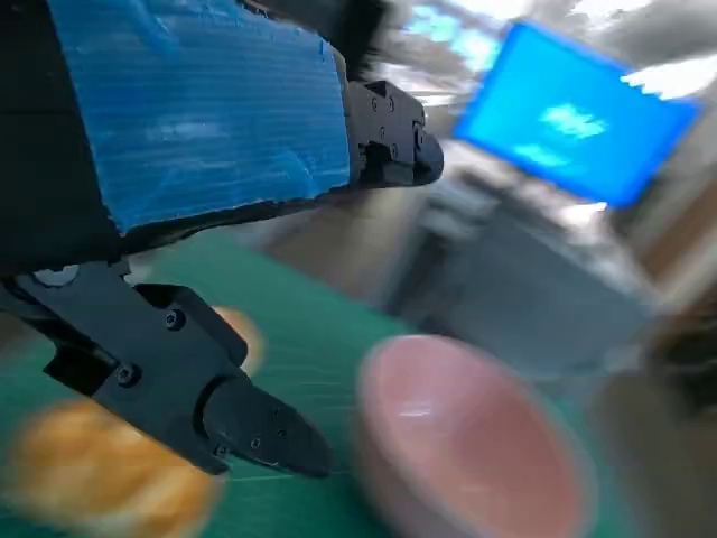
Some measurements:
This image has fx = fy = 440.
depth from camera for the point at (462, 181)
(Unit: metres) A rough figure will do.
The distance from the camera to the point at (462, 181) is 1.3 m.
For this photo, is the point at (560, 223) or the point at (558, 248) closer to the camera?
Between the point at (558, 248) and the point at (560, 223), the nearer to the camera turns out to be the point at (558, 248).
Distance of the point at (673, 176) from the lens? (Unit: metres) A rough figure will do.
The distance from the camera to the point at (673, 176) is 4.0 m.
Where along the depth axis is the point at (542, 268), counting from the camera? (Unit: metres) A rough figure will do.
The point at (542, 268) is at a depth of 1.1 m.
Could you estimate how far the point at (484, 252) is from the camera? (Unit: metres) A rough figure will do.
The point at (484, 252) has a depth from the camera of 1.2 m.
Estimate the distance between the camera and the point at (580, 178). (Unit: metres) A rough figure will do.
From the viewpoint of this photo, the point at (580, 178) is 1.3 m away.
